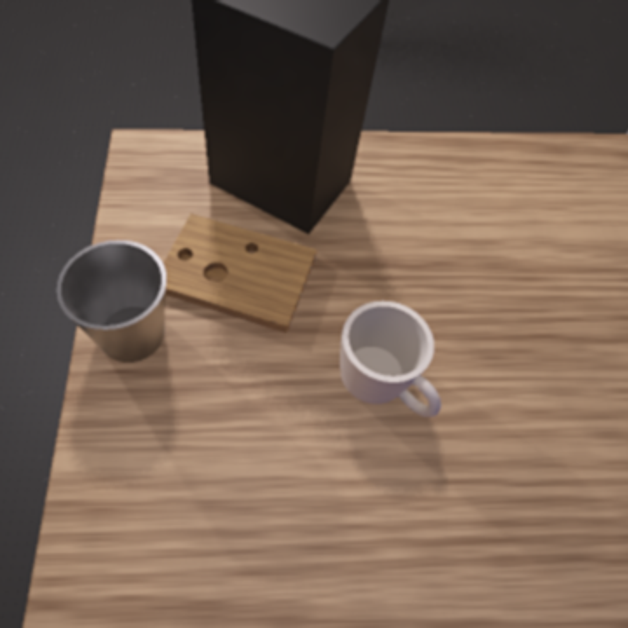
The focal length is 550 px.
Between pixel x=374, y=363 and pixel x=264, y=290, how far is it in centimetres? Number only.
12.7
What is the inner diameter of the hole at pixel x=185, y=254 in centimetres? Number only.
1.6
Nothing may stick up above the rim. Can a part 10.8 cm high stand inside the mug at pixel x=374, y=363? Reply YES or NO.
NO.
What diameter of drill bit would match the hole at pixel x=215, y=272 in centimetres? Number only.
2.5
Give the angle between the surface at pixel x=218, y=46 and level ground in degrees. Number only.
90
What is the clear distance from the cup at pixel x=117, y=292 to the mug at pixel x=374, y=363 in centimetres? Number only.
15.2
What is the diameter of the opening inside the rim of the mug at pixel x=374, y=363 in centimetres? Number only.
6.6
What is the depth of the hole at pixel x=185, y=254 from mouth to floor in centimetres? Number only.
1.2
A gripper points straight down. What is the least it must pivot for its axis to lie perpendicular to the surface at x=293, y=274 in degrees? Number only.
1
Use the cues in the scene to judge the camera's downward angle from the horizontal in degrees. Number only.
59
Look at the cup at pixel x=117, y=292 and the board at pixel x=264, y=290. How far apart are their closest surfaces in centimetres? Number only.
1.8
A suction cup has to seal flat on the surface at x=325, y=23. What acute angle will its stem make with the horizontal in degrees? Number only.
90
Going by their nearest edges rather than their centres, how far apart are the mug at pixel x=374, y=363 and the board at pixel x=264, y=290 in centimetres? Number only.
5.7
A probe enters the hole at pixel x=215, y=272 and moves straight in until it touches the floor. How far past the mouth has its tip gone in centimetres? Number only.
1.1
